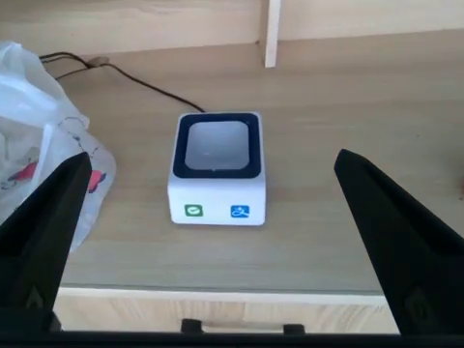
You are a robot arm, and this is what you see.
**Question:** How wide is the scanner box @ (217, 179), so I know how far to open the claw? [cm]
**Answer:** approx. 9.1 centimeters

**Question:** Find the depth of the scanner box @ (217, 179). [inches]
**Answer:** approx. 11.8 inches

